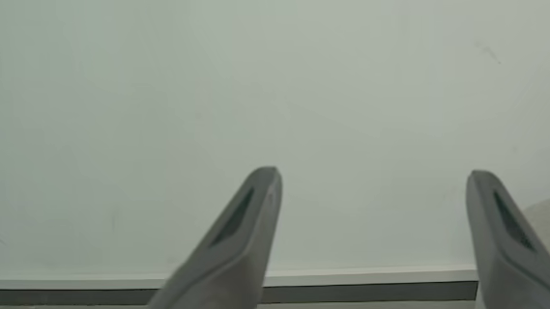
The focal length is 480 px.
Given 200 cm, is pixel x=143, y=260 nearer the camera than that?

yes

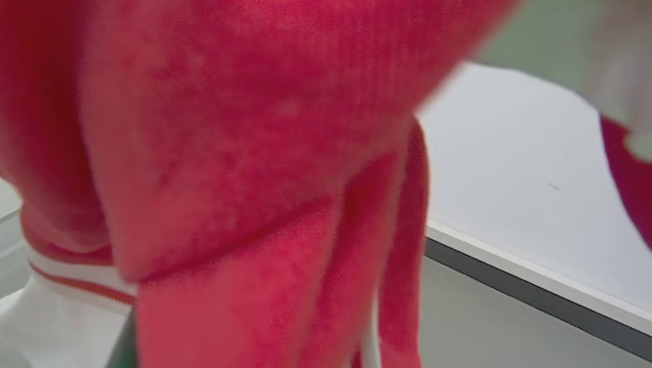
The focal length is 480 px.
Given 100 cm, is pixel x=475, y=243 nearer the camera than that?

yes

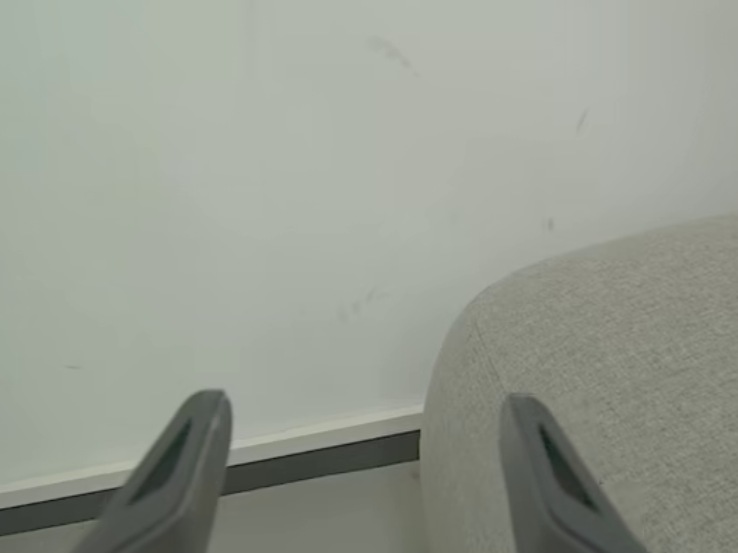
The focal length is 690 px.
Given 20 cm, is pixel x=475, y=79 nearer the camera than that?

no

